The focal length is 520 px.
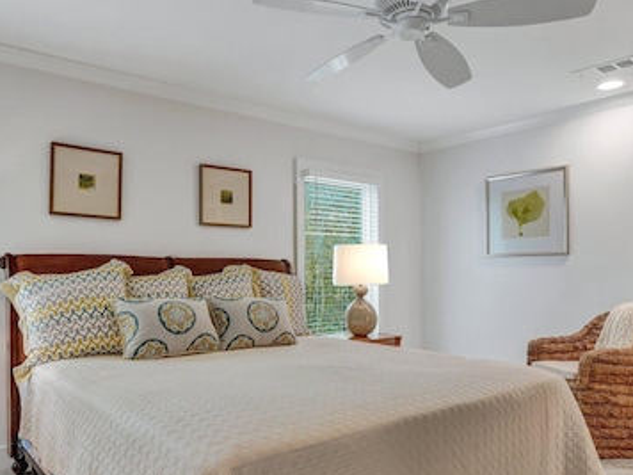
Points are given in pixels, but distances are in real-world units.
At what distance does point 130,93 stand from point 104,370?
2110 mm

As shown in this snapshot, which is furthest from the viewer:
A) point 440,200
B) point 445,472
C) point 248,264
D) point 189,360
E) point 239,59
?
point 440,200

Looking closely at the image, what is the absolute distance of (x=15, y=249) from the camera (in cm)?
300

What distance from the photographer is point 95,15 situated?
8.82 feet

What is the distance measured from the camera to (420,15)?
7.29 ft

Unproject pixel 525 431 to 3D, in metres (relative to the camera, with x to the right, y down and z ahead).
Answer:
(0.81, 0.76, 2.03)

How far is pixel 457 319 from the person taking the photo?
16.9 feet

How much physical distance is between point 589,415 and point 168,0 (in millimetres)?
3387

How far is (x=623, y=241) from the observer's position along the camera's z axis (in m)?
4.14

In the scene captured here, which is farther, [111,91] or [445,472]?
[111,91]

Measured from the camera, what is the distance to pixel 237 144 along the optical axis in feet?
13.6

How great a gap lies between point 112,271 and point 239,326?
2.69 feet

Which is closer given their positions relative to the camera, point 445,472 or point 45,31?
point 445,472

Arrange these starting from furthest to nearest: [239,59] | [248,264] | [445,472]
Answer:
[248,264] → [239,59] → [445,472]

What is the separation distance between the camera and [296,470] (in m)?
1.33

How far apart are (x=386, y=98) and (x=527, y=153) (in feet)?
4.87

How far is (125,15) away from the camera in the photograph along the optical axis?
2.70 m

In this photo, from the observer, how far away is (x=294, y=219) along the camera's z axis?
14.6ft

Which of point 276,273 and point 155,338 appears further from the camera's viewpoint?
point 276,273

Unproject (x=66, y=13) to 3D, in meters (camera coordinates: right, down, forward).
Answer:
(-1.28, -1.14, 2.65)

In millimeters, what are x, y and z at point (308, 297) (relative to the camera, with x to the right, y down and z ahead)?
(-86, 551, 4609)

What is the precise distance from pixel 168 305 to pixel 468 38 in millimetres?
2253

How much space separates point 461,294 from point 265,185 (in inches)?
88.1
